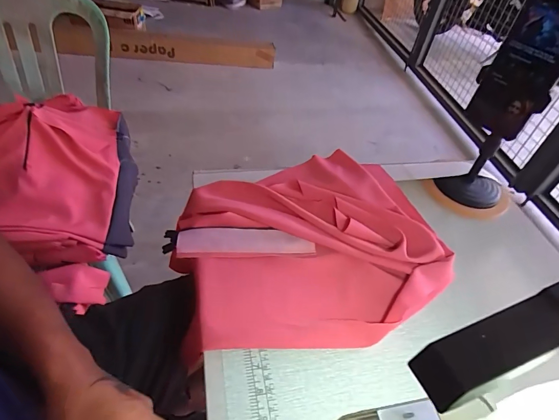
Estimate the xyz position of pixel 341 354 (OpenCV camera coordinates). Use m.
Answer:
(0.070, 0.161, 0.397)

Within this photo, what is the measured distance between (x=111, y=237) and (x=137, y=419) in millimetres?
559

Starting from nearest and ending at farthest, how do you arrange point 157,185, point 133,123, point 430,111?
1. point 157,185
2. point 133,123
3. point 430,111

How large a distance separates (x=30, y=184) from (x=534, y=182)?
6.517 ft

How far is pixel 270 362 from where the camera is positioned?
0.381m

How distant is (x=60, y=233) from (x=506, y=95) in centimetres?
82.5

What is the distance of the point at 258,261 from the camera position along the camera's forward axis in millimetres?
463

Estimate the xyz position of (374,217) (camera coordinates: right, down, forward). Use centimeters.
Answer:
(13.7, 1.1, 51.2)

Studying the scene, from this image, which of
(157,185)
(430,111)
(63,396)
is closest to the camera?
(63,396)

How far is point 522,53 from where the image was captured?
455mm

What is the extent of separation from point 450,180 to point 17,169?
2.821 ft

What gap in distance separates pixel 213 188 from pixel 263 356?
0.866 feet

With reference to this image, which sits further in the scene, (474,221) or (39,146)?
(39,146)

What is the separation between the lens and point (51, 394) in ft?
1.017

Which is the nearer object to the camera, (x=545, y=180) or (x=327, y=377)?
(x=327, y=377)

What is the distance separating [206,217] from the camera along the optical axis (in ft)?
1.618

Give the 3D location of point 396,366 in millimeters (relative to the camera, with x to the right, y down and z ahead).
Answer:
(131, 174, 394)

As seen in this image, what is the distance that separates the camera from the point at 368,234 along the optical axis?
0.493 m

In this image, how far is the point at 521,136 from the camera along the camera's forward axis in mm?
1813

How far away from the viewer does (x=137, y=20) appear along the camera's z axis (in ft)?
7.380

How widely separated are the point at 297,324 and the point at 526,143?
6.239 ft

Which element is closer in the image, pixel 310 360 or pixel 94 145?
pixel 310 360

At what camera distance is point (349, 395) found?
36.8 centimetres
